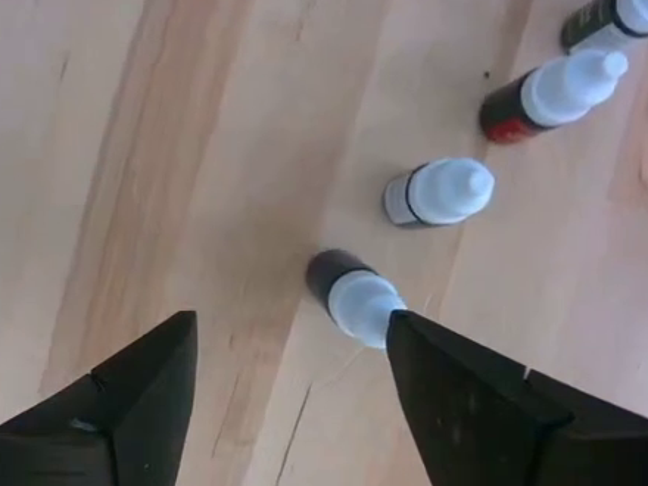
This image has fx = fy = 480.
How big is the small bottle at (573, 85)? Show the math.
Real size ≈ 4.4 cm
Edge pixels: (484, 130), (626, 59)
Apparent size = √((626 - 484)² + (130 - 59)²) = 159 px
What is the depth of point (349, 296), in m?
0.13
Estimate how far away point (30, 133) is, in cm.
15.5
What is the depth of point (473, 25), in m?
0.16
